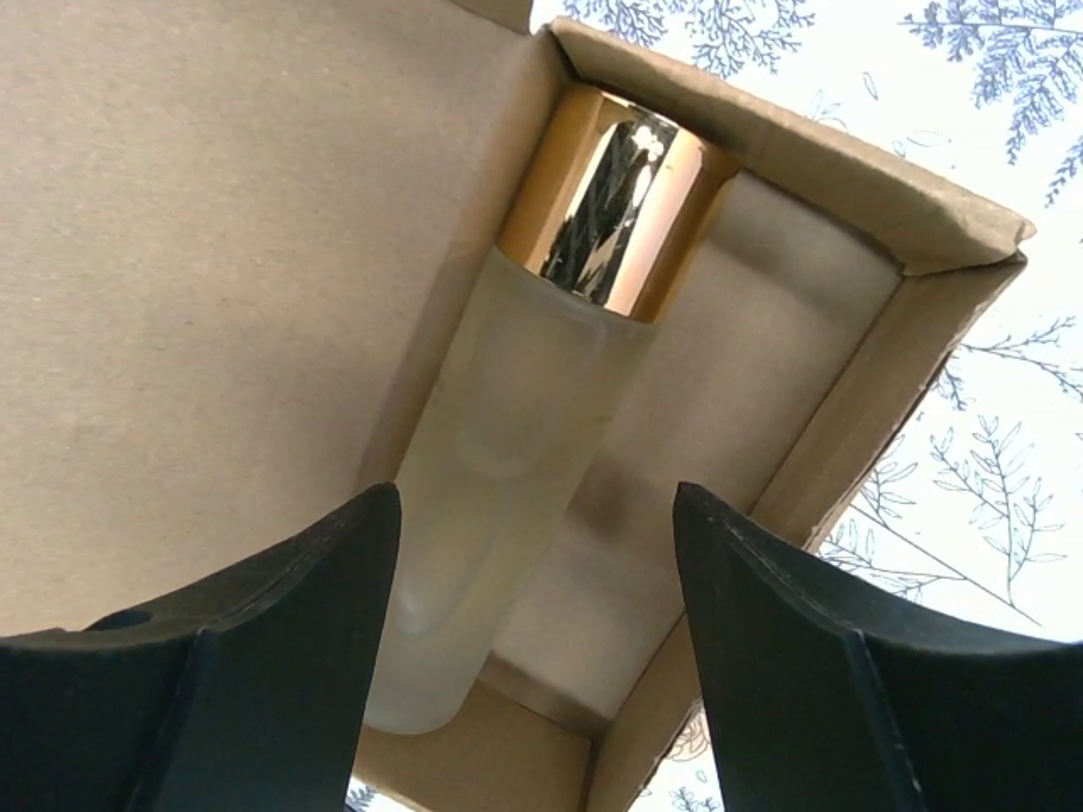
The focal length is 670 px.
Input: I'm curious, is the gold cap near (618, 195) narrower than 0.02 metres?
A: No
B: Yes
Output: A
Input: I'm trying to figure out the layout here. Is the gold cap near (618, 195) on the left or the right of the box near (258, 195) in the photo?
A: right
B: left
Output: A
